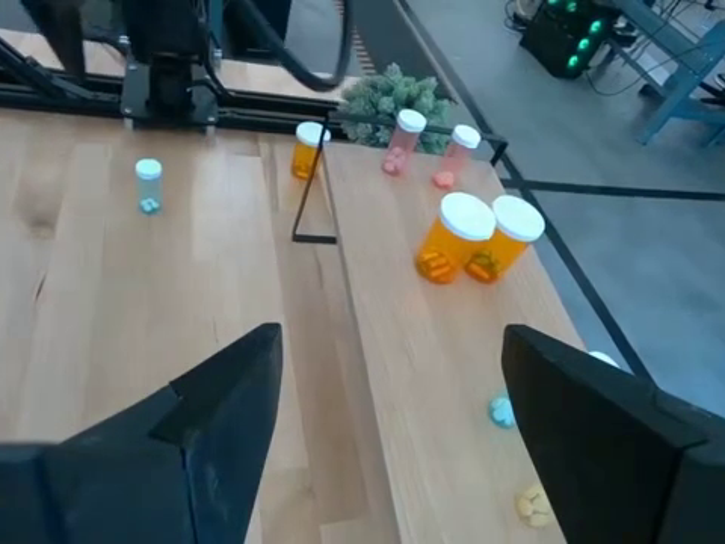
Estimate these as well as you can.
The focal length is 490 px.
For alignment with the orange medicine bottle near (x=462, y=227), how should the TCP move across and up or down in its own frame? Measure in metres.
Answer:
0.079 metres right, then 0.045 metres down
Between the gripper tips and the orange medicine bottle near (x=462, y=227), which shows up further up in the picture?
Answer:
the orange medicine bottle near (x=462, y=227)
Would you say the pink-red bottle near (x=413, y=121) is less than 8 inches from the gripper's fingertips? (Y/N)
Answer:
N
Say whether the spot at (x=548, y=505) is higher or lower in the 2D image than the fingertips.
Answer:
lower
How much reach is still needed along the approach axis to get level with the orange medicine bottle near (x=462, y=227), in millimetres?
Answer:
263 millimetres
